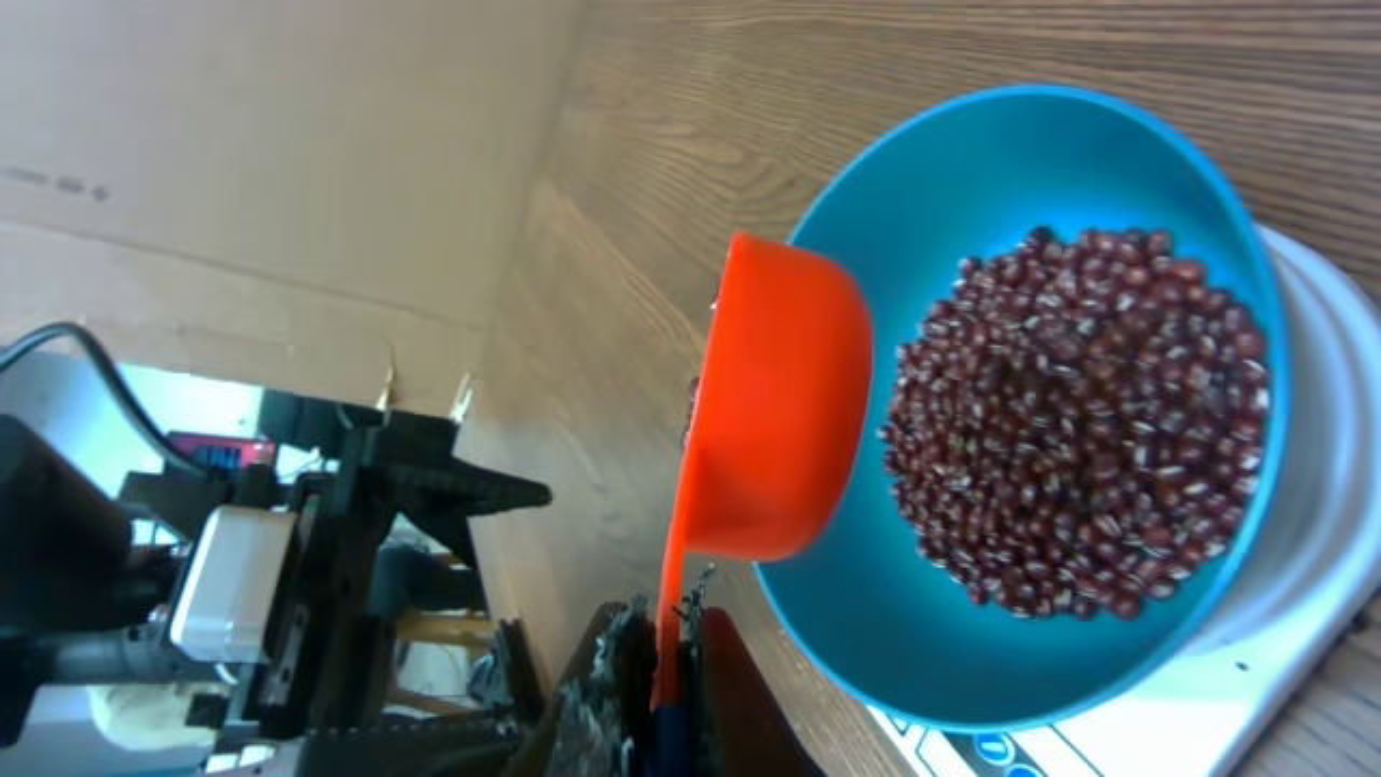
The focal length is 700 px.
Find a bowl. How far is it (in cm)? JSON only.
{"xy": [1019, 158], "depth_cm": 20.2}
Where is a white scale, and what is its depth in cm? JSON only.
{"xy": [1200, 709], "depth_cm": 18.8}
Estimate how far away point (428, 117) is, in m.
0.831
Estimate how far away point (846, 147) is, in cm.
38.9
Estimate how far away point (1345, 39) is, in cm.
20.6
